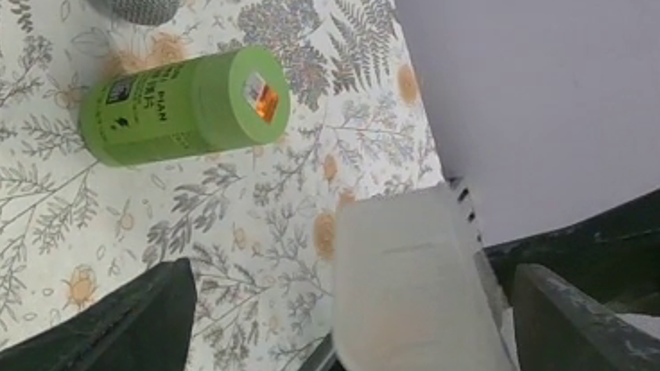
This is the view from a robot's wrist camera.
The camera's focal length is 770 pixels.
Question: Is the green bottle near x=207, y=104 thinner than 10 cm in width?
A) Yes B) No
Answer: A)

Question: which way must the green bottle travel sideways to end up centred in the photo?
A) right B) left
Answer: A)

